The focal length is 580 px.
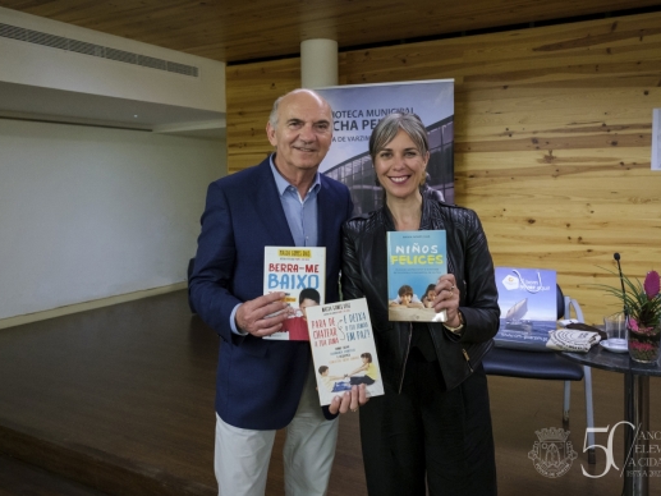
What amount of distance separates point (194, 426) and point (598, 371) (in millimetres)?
2787

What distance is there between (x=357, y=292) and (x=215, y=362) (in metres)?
3.20

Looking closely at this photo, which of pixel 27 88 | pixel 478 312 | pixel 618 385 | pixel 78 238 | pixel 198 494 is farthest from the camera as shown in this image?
pixel 78 238

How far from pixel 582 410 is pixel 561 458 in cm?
69

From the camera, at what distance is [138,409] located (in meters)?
3.50

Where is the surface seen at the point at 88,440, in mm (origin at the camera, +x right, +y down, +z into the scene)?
(-1277, 1017, 3039)

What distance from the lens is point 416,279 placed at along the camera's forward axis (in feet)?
4.66

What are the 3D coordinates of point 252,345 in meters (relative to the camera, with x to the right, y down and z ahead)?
(-0.22, 0.27, 1.59)

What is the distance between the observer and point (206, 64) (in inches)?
235

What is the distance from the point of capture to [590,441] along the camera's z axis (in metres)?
2.80

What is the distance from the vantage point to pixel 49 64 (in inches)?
179

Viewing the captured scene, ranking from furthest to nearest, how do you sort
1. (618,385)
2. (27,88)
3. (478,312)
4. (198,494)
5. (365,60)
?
1. (365,60)
2. (27,88)
3. (618,385)
4. (198,494)
5. (478,312)

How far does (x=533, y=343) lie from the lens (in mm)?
2849

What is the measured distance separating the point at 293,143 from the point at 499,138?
3784 millimetres

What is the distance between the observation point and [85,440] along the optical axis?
3037 millimetres

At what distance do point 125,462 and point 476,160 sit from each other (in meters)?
3.69

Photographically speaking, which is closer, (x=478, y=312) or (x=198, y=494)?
(x=478, y=312)

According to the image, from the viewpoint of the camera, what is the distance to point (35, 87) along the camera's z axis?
454cm

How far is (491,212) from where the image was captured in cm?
506

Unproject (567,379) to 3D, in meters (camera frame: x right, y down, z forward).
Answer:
(1.08, 0.60, 2.64)

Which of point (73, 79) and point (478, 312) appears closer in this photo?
point (478, 312)

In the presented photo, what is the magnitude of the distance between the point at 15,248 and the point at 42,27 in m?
2.42

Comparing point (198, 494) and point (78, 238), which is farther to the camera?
point (78, 238)
